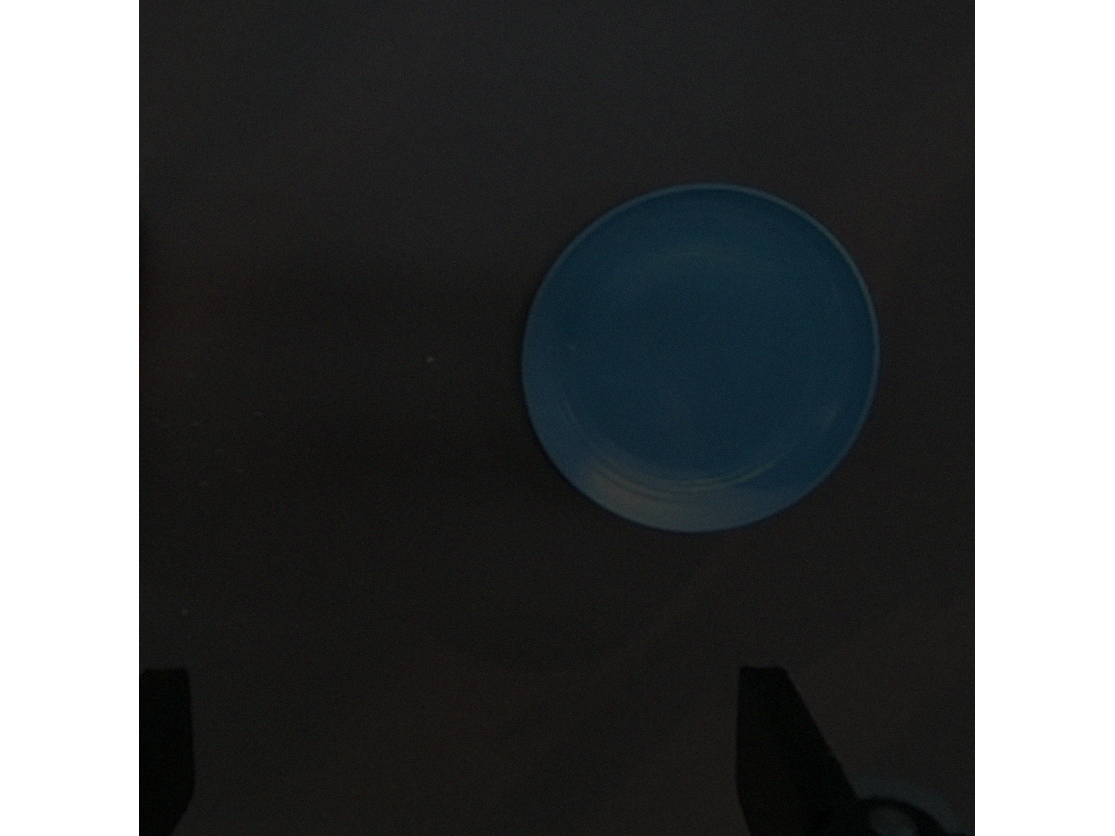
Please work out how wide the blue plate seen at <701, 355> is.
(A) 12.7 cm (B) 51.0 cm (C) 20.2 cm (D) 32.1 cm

(C)

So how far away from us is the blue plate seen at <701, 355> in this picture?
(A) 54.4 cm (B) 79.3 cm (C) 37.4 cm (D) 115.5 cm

(A)

